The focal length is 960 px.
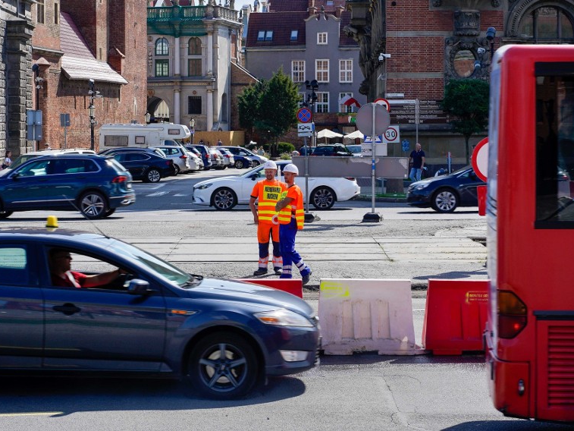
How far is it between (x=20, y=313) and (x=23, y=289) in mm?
191

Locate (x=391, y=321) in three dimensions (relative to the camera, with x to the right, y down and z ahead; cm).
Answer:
(102, 103, 935)

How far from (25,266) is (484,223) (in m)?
15.5

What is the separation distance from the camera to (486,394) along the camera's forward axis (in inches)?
308

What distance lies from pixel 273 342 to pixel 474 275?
726 centimetres

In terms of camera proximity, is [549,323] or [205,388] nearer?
[549,323]

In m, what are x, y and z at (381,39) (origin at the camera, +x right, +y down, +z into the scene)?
(3.98, -7.43, 40.63)

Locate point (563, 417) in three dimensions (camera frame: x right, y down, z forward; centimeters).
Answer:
(167, 122, 580)

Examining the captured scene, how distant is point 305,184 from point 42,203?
669 centimetres

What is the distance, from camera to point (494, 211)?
617 centimetres

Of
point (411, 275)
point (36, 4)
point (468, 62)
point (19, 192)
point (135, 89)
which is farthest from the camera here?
point (135, 89)

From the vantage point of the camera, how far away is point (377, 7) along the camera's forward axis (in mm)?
47752

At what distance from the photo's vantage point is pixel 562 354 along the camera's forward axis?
5.80m

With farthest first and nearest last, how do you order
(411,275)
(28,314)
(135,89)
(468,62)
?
1. (135,89)
2. (468,62)
3. (411,275)
4. (28,314)

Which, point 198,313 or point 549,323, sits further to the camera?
point 198,313

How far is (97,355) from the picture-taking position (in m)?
7.52

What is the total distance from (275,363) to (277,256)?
592 cm

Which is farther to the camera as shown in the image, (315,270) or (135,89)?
(135,89)

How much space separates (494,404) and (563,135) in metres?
1.72

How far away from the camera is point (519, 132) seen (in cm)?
589

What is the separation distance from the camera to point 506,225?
5883mm

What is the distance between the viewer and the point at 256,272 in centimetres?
1420

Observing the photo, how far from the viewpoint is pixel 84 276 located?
832 centimetres
